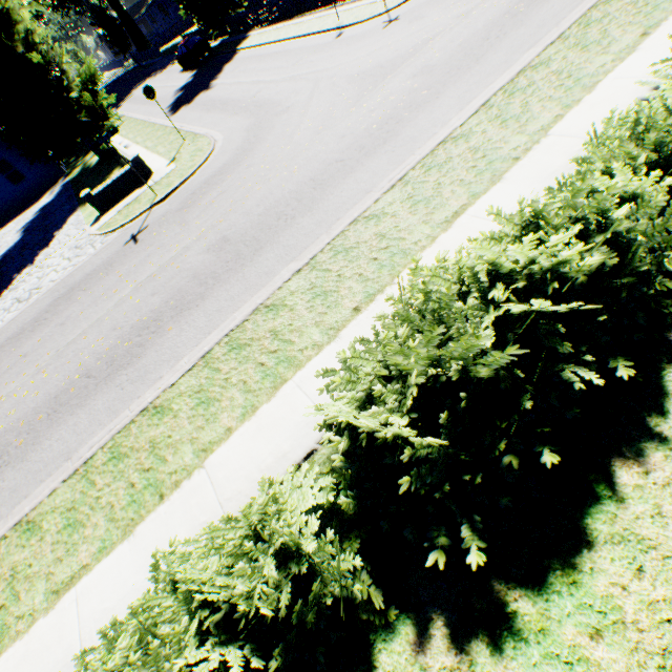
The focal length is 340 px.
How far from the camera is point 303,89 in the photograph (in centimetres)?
1343

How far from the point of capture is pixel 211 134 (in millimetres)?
15031

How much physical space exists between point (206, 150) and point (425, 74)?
28.8 feet

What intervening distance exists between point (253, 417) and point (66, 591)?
11.0 feet

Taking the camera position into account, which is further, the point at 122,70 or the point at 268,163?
the point at 122,70

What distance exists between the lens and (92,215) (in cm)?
1512

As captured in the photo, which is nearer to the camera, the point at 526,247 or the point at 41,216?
the point at 526,247

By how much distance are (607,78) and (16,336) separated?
1647cm

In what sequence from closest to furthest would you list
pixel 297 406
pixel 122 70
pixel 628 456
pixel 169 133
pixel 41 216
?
pixel 628 456
pixel 297 406
pixel 169 133
pixel 41 216
pixel 122 70

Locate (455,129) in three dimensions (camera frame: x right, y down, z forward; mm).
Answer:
(2596, -4495, 7320)

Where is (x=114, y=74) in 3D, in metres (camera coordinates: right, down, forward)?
(-45.06, -53.41, 68.50)

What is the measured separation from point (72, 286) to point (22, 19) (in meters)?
16.9

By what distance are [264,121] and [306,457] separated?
13509 mm

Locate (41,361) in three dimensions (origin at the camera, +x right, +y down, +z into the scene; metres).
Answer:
(-7.84, 0.68, 8.95)

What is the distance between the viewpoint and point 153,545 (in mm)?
4465

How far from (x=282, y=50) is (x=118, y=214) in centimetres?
1402

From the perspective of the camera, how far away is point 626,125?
4598 millimetres

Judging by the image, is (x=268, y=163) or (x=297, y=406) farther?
(x=268, y=163)

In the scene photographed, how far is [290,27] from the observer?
21.8 m

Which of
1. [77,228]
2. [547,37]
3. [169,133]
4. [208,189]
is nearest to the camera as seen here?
[547,37]

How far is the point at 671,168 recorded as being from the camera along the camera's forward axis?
12.3ft

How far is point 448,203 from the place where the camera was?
19.8 feet

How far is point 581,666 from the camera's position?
8.44ft
